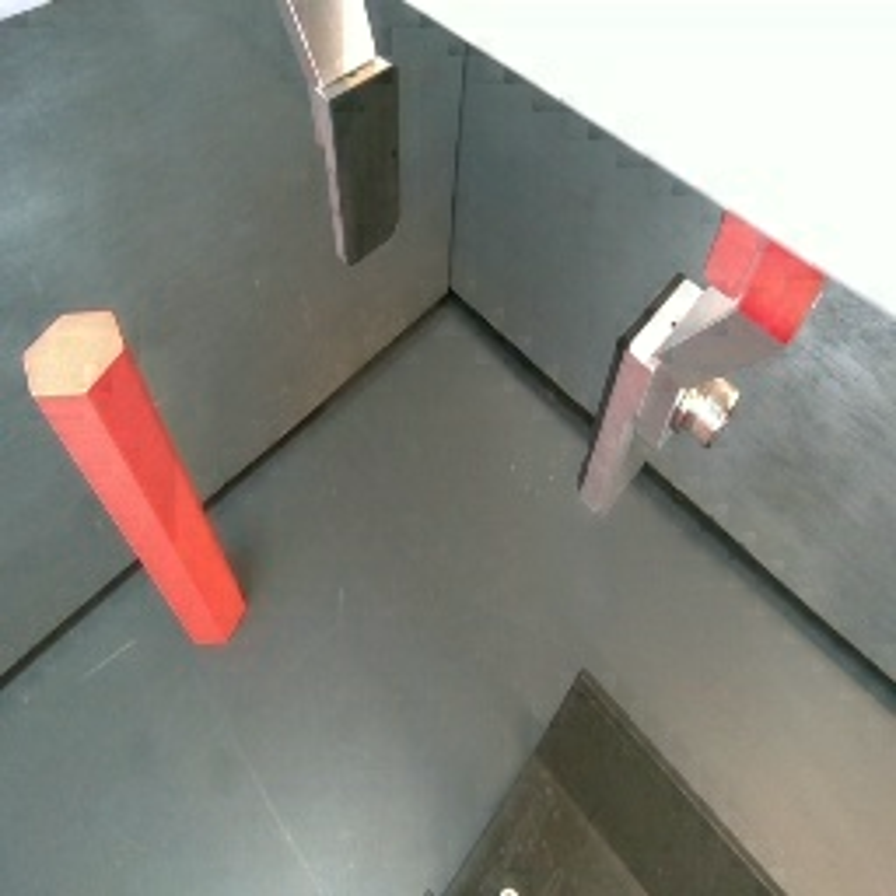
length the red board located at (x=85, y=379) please 15.0 cm.
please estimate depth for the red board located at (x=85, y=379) 17.7 cm.
